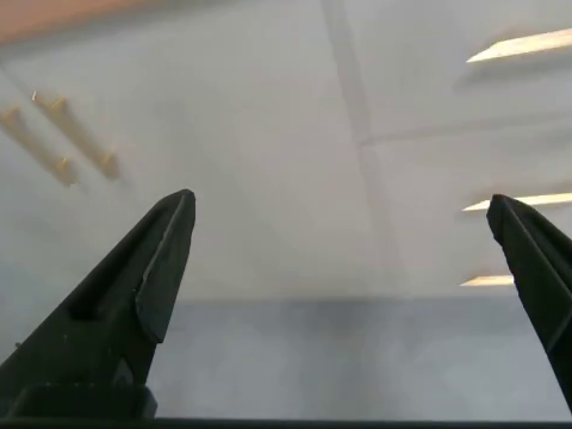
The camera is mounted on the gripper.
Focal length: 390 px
What distance separates the spot at pixel column 166, row 119 from the camera?
(1) 448 millimetres (2) 978 millimetres
-> (1)
What's the distance between the spot at pixel column 418, row 141 and the spot at pixel column 49, row 216?
(1) 558 millimetres (2) 305 millimetres
-> (1)
What's the range from the camera to the spot at pixel column 49, row 216?
(1) 295 millimetres (2) 1349 millimetres (3) 631 millimetres (4) 2886 millimetres
-> (3)
What's the spatial distance between the spot at pixel column 166, row 119 and the spot at pixel column 324, row 246?
(1) 102 millimetres (2) 170 millimetres (3) 61 millimetres (4) 284 millimetres
-> (4)
Is the spot at pixel column 473, row 263 further away from the camera than the spot at pixel column 418, row 141?
(1) Yes (2) No
-> (1)
From where the camera stands, is the spot at pixel column 371, row 405 or the spot at pixel column 324, row 246 closer?
(1) the spot at pixel column 324, row 246 (2) the spot at pixel column 371, row 405
-> (1)
